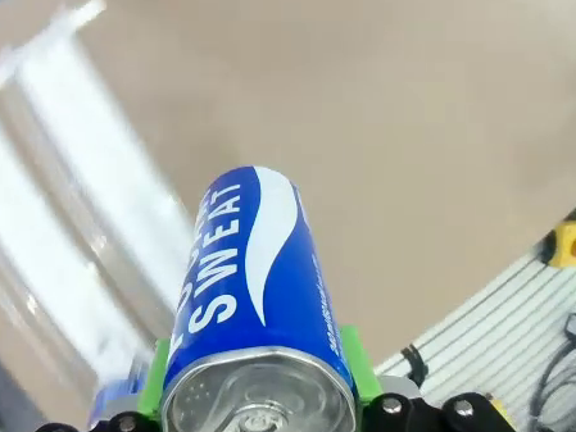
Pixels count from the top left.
> Please verify whether the lens is less than 80 cm from the surface at (372,74). Return JSON.
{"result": true}
> Which is farther away in this picture, the slim blue can seen at (259,282) or the surface at (343,218)? Return JSON.
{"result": "surface at (343,218)"}
> Camera-to-surface at (373,267) range, in centimetres? Return JSON.
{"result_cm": 52.3}
> Depth to the surface at (416,417), please. Use centimetres. Return JSON.
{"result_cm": 10.2}
> Is the distance from the camera to the surface at (236,419) smaller than the distance from the camera to the surface at (506,240)? Return JSON.
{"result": true}
